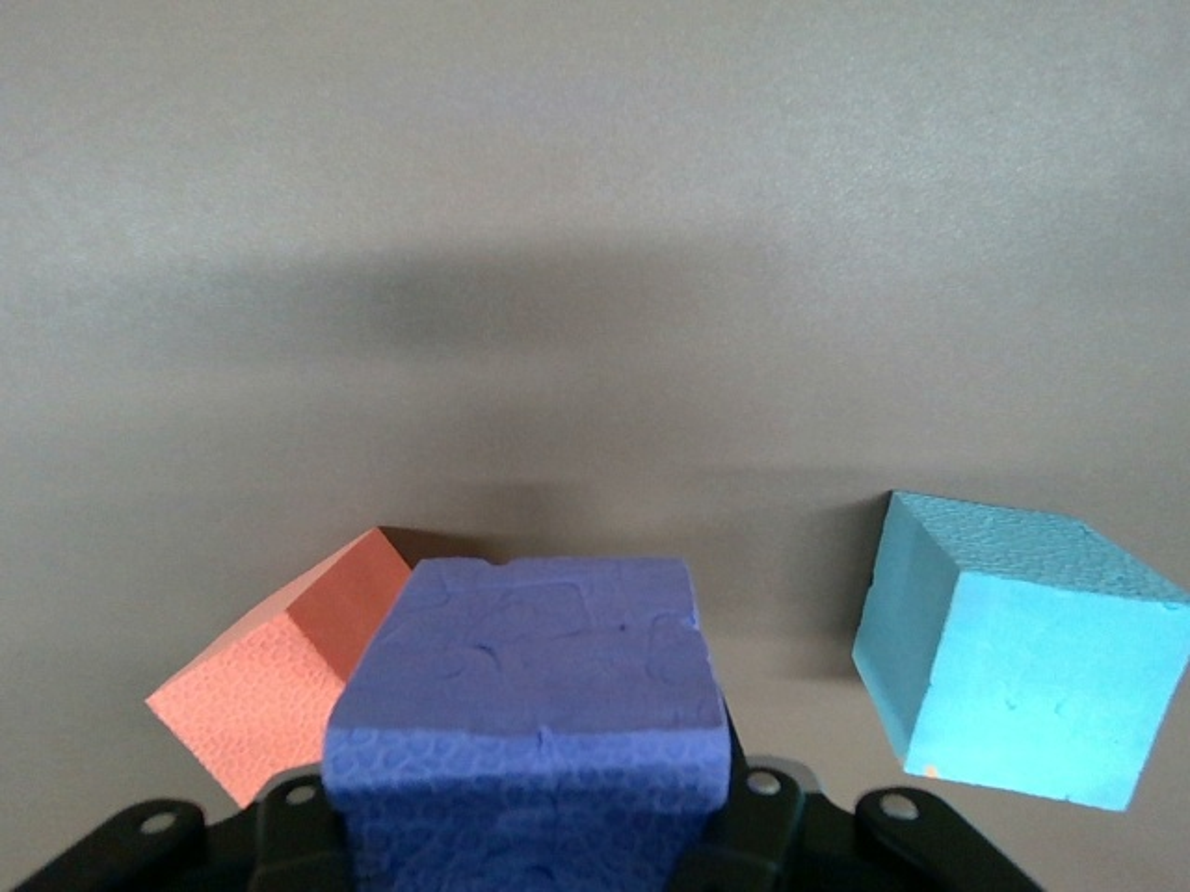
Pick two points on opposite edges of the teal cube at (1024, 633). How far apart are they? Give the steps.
Physical size ≈ 8.1 cm
Endpoints: (997, 788), (1046, 514)
Size in pixels = √((1046 − 997)² + (788 − 514)²) = 278 px
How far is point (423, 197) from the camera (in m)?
0.214
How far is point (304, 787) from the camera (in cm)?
11.2
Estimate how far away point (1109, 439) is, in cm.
21.3
